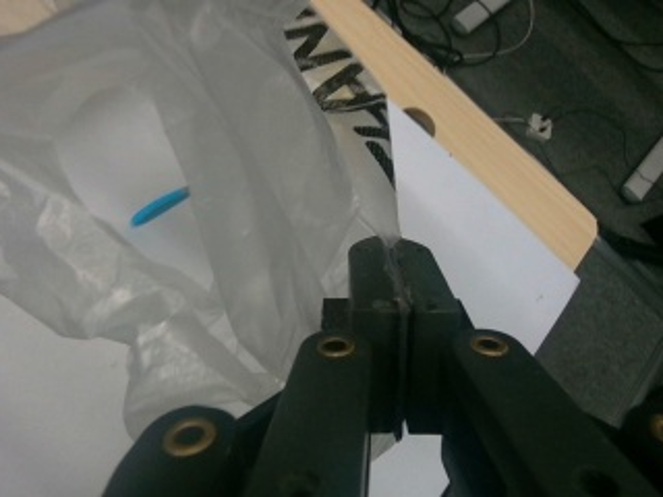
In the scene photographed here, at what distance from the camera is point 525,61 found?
142.5 cm

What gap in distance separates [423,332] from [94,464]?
0.37 meters

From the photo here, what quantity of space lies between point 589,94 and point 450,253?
4.334ft

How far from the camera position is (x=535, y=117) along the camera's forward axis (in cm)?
134.0

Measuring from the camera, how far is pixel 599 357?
1167 mm

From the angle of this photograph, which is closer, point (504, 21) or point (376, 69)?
point (376, 69)

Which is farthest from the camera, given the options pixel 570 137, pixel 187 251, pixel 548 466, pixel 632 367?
pixel 570 137

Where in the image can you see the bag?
(65, 239)

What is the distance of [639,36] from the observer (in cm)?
156.4

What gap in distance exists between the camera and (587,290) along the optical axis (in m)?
1.22

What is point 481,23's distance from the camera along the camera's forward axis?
4.690ft

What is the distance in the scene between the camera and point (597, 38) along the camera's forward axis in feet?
5.00

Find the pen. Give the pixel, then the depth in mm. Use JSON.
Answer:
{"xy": [160, 208], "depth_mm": 413}

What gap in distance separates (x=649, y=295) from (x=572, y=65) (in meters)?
0.78

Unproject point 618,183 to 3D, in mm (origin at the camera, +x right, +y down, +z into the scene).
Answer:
(885, -201, 1350)

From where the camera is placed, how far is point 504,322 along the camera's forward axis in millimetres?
445

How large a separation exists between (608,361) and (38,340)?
1.28 meters

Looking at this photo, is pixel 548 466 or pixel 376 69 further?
pixel 376 69

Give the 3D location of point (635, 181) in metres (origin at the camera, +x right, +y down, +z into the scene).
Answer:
(0.912, -0.203, 1.313)
